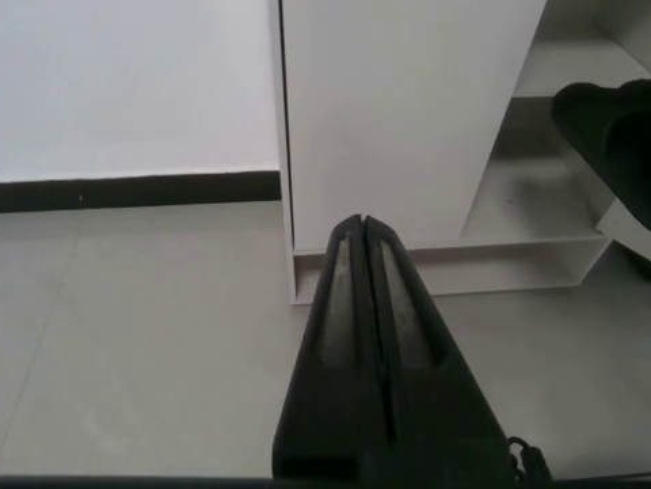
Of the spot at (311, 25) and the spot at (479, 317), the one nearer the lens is the spot at (311, 25).
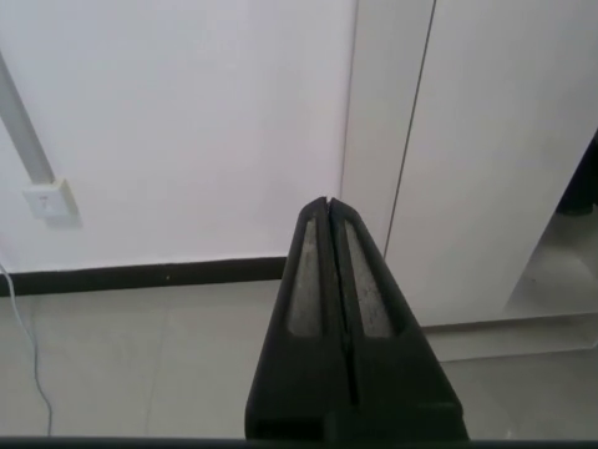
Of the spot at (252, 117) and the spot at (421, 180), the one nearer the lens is the spot at (421, 180).
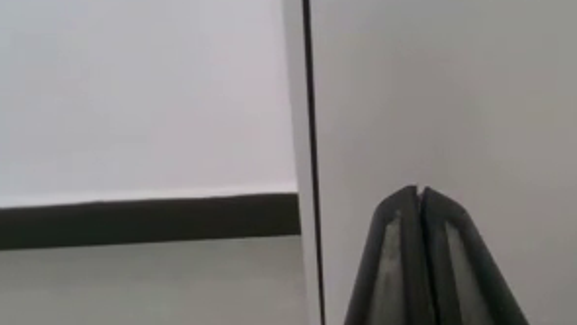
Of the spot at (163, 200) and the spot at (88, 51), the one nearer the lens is the spot at (88, 51).
